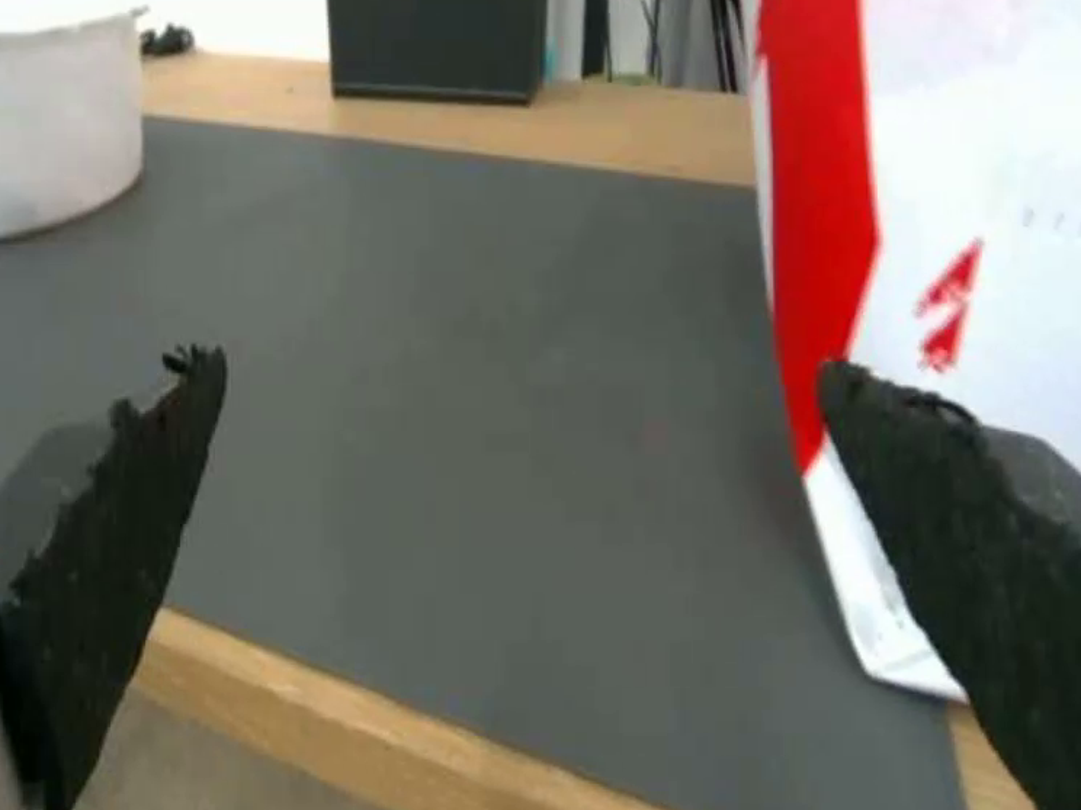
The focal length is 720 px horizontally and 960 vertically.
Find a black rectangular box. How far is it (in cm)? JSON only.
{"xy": [427, 26], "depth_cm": 68.3}
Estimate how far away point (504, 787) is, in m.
0.190
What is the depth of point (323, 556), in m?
0.257
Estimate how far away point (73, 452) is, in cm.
9.7
